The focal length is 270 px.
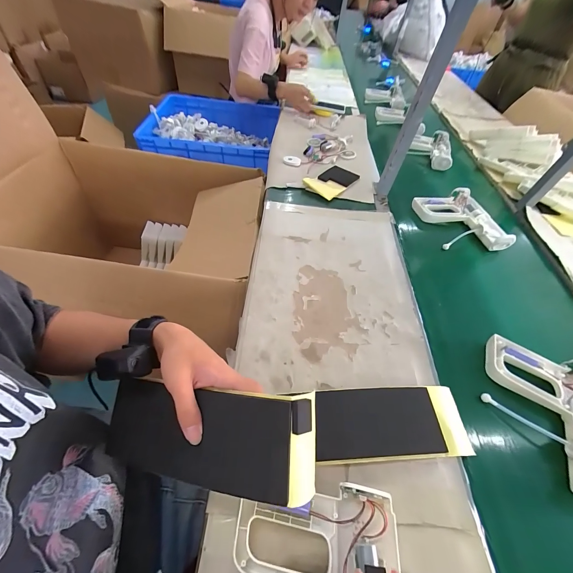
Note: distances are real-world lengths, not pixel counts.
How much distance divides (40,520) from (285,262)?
495mm

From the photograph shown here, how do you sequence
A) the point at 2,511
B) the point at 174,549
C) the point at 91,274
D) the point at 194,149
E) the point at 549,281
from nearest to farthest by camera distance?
1. the point at 2,511
2. the point at 174,549
3. the point at 91,274
4. the point at 549,281
5. the point at 194,149

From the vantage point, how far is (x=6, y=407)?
218 mm

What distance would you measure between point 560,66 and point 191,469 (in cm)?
211.9

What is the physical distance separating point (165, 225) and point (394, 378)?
3.099 ft

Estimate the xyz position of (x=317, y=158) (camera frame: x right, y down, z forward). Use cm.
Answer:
(10.1, -41.4, 88.4)

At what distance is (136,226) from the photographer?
1.057 metres

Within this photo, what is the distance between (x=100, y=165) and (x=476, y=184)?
1292 millimetres

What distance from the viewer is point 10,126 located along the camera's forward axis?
2.251 ft

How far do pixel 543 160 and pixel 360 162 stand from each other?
2.036ft

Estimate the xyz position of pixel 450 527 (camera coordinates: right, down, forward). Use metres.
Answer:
(0.204, 0.301, 0.340)

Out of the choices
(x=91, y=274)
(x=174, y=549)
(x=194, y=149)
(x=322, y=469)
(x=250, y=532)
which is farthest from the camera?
(x=194, y=149)

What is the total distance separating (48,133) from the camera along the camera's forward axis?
764 mm

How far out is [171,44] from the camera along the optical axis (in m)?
1.621

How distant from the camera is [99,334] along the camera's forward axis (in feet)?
1.147

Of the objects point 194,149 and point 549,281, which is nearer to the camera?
point 549,281

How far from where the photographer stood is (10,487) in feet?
0.735

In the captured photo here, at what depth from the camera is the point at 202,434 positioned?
0.914ft

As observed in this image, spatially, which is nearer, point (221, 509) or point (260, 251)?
point (221, 509)

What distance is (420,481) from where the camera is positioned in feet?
1.204

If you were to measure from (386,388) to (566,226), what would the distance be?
0.843 meters

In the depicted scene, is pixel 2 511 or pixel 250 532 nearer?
pixel 2 511

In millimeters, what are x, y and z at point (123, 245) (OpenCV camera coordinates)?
(-655, -165, 1097)
